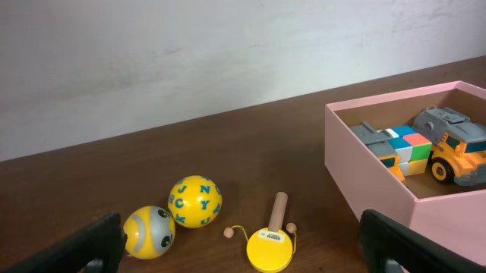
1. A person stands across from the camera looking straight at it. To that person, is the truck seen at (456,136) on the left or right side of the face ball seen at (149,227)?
left
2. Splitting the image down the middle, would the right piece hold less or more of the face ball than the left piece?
less
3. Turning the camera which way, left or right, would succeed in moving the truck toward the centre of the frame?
right
